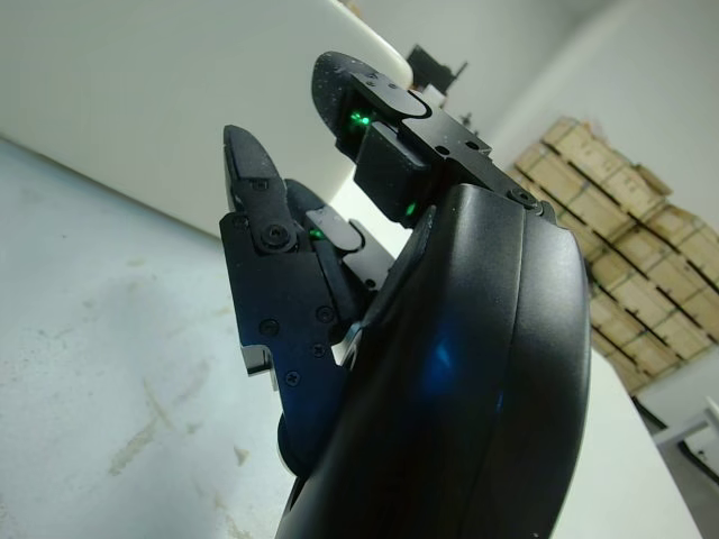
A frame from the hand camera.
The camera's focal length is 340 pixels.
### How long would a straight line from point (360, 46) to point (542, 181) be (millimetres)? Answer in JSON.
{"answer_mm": 3068}

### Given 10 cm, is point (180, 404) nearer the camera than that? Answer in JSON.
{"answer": false}

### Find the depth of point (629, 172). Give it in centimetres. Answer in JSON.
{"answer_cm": 245.3}

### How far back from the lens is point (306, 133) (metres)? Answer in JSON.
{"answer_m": 0.200}

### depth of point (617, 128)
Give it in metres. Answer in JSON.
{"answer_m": 2.616}

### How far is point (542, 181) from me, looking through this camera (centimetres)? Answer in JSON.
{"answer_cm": 275.2}

